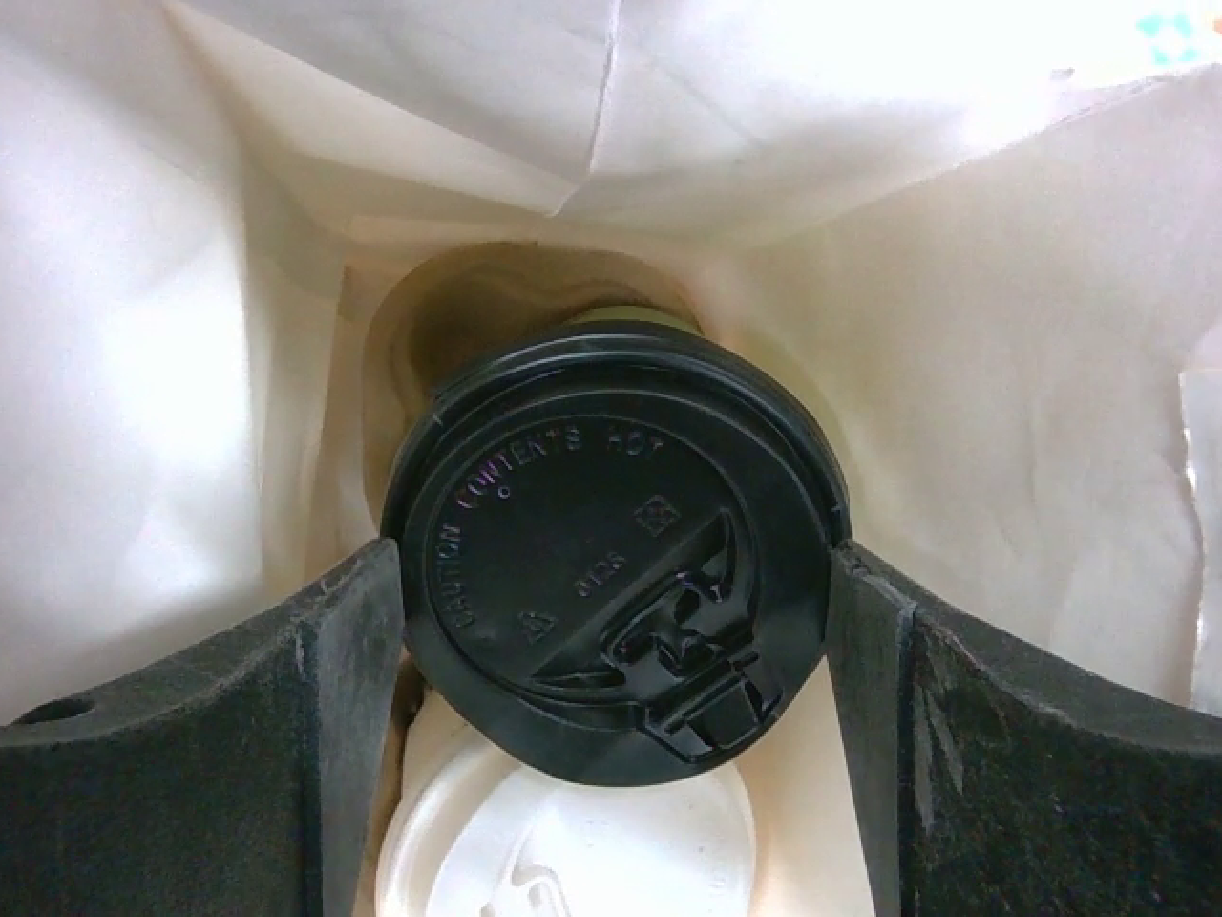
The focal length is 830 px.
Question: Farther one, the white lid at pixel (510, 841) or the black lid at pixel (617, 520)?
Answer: The white lid.

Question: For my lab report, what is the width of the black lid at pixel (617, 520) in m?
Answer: 0.081 m.

